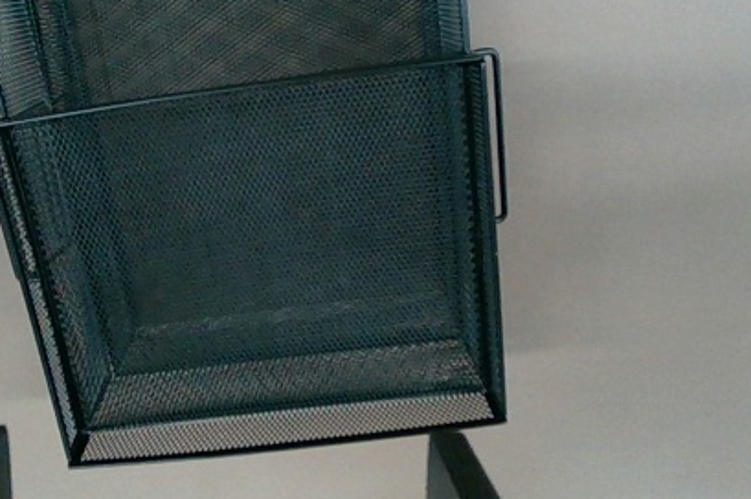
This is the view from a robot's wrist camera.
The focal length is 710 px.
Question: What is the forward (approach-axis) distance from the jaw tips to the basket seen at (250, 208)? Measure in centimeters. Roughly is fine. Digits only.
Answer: 35

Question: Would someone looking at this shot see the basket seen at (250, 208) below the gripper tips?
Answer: no

